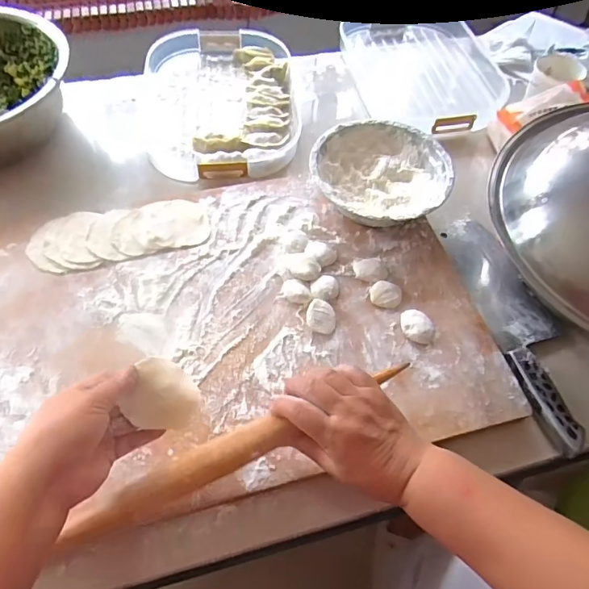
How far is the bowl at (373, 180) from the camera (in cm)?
56.0
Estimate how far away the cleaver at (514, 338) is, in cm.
50.8
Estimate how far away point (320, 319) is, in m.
0.477
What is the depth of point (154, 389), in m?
0.381
